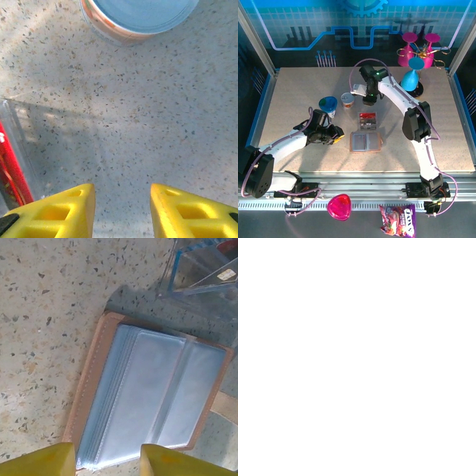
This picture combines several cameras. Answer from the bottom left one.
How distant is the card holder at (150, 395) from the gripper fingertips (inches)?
4

